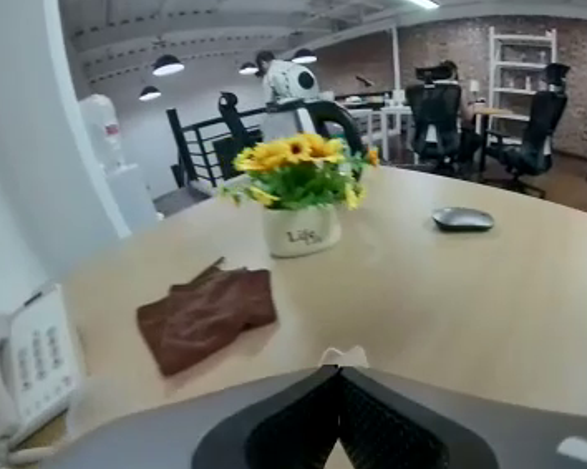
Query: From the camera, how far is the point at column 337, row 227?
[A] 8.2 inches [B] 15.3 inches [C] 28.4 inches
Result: [B] 15.3 inches
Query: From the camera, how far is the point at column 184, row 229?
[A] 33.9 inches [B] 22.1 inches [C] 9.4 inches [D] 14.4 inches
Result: [B] 22.1 inches
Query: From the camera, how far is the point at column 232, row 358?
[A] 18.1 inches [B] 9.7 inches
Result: [B] 9.7 inches
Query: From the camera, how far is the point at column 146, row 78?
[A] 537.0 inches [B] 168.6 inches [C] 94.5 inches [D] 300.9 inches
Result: [B] 168.6 inches
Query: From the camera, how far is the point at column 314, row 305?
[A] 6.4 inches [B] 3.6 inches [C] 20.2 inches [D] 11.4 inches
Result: [D] 11.4 inches
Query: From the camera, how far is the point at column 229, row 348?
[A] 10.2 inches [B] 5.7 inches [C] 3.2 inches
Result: [A] 10.2 inches
